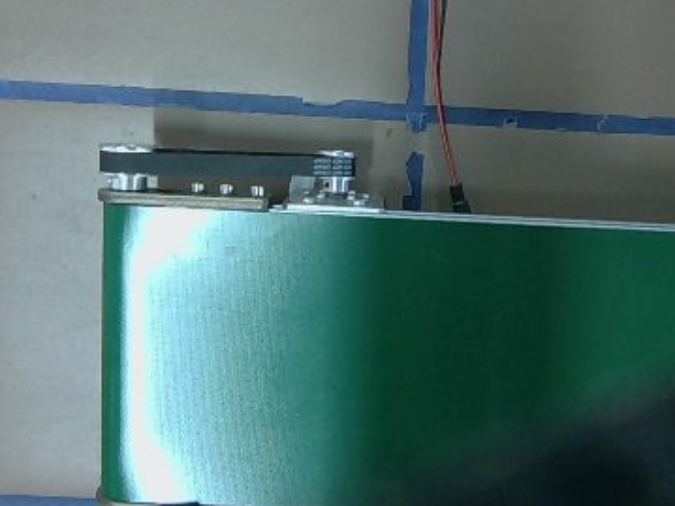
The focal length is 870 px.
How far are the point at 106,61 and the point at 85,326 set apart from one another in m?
0.149

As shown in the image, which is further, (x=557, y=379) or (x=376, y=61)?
(x=376, y=61)

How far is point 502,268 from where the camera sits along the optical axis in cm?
42.1

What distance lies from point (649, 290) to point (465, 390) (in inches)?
4.06

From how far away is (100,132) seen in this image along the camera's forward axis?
19.09 inches

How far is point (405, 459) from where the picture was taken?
440 millimetres

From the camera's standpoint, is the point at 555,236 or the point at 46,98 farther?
the point at 46,98

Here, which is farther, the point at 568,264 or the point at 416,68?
the point at 416,68

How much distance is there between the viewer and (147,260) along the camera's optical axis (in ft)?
1.386

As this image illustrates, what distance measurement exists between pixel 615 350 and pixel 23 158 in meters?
0.331

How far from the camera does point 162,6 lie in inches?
18.53

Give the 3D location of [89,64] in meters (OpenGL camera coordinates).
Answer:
(-0.134, 0.102, -0.478)

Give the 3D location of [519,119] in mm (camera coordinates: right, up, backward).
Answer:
(101, 74, -477)

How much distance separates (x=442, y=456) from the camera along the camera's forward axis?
17.27 inches

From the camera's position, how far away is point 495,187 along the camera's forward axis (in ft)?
1.590

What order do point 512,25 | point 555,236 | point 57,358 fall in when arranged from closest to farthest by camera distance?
point 555,236 < point 512,25 < point 57,358

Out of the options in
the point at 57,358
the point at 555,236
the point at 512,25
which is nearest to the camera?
the point at 555,236

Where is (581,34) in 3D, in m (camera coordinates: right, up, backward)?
(0.134, 0.120, -0.467)

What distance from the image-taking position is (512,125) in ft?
1.568

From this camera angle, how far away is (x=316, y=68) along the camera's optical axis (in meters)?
0.475

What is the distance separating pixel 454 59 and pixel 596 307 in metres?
0.155

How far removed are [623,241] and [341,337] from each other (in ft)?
0.476

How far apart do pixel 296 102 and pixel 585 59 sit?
0.531 feet
